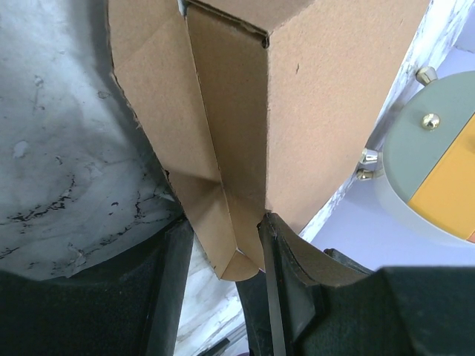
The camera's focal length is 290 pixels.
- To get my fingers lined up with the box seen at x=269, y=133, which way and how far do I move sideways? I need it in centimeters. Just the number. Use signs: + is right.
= 1.7
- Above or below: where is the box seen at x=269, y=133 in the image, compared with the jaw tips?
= above
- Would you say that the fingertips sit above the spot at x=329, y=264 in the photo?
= yes
